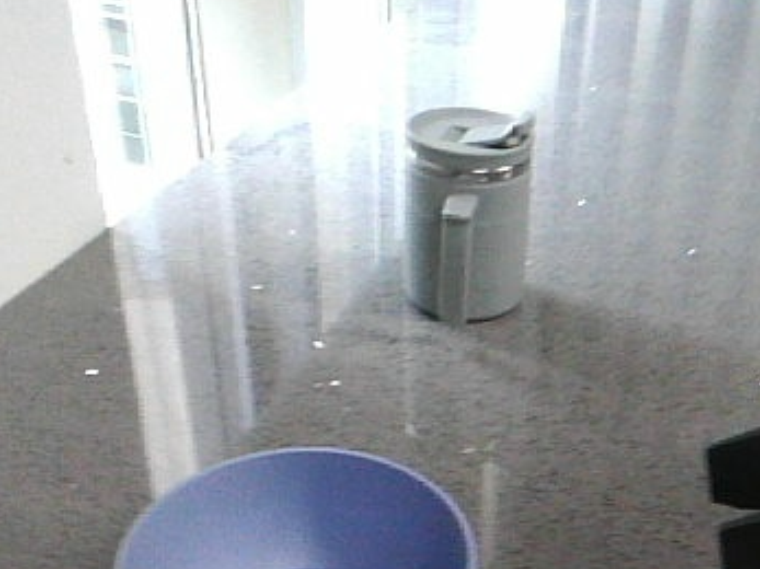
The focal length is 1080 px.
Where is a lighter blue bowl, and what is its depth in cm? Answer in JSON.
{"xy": [327, 548], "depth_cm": 52.8}
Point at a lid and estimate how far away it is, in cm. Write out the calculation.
Position in the image: (463, 138)
Edges: (408, 138), (531, 138)
Apparent span = 531 − 408 = 123 px
Actual span ≈ 8.0 cm
Distance from the camera = focal length × actual span ÷ apparent span = 1080 × 8.0 ÷ 123 = 70.2 cm
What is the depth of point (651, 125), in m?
1.113
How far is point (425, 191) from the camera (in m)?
0.708
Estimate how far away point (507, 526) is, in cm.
58.5
